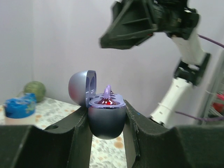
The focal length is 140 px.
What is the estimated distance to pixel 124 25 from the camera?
22.9 centimetres

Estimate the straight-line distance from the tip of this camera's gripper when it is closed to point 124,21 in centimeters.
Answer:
15.2

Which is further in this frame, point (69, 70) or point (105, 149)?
point (69, 70)

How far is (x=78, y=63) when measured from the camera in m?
0.818

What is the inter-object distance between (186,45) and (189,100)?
0.421 m

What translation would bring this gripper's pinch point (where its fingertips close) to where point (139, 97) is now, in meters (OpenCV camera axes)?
(0.174, 0.054, 0.637)

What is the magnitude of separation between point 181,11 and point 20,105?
604 millimetres

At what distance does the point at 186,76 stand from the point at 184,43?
15.0 cm

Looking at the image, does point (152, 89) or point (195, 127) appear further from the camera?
point (152, 89)

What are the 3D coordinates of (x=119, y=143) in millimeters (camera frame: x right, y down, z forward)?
(43, 245, 577)

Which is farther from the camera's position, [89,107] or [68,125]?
[89,107]

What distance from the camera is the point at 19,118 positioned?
0.524 metres

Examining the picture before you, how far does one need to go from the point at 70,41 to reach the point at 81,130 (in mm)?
793

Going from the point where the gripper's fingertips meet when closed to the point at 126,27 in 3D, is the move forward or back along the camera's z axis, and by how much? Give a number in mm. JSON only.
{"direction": "forward", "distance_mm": 81}

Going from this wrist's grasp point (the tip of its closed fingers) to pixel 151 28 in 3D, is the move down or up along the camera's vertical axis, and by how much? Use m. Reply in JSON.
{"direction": "up", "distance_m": 0.116}

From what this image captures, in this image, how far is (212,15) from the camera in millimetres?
604

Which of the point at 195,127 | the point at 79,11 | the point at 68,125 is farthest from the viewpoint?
the point at 79,11

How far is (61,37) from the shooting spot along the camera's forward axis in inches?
31.65

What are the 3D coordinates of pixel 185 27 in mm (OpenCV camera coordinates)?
(190, -144, 337)

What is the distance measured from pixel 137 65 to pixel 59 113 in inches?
19.29

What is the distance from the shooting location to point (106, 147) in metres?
0.542

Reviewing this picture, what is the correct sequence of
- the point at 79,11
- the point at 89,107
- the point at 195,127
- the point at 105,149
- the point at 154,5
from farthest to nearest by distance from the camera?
the point at 79,11 > the point at 105,149 > the point at 154,5 > the point at 89,107 > the point at 195,127

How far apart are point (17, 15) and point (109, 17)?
49.4 cm

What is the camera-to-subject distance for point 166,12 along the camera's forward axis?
11.14 inches

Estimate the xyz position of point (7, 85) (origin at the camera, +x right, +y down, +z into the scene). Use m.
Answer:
(-0.572, 0.002, 0.765)

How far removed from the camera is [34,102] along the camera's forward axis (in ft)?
1.854

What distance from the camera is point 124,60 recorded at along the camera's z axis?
752 millimetres
